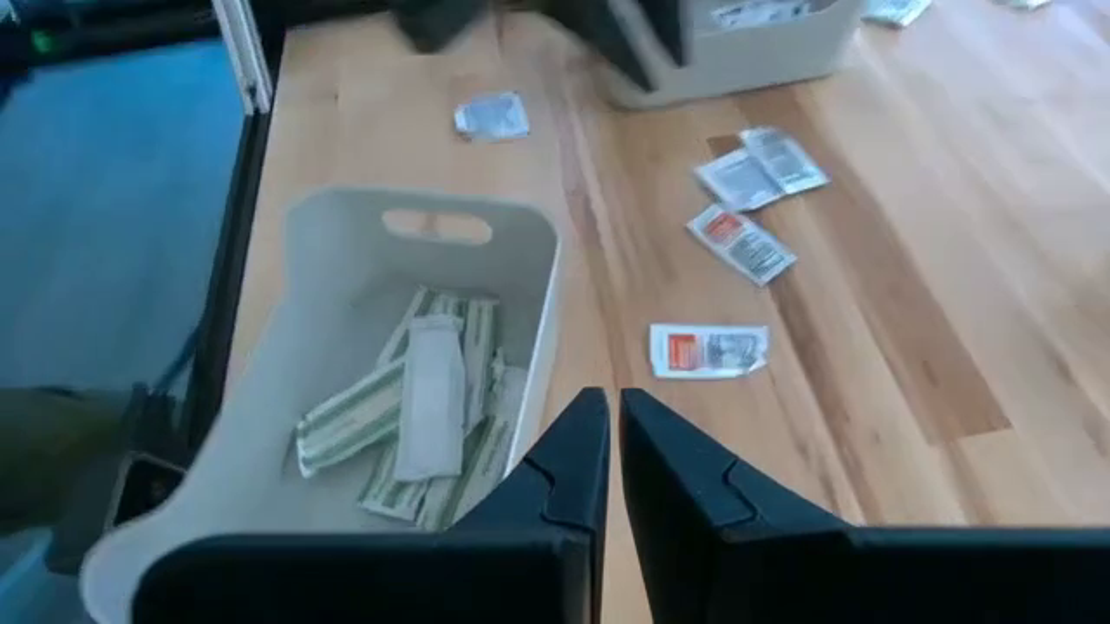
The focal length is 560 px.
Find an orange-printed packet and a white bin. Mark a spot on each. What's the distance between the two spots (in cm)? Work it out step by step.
Orange-printed packet: pixel (699, 352), depth ≈ 30.6 cm
White bin: pixel (349, 314), depth ≈ 31.0 cm
Difference in the image plane ≈ 19.4 cm
Depth difference = 31.0 − 30.6 = 0.4 cm
Straight-line distance = √(difference in the image plane² + depth difference²) = √(19.4² + 0.4²) = 19.4 cm
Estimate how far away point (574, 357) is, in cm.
31.0
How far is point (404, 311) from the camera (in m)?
0.318
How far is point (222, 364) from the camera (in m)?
0.322
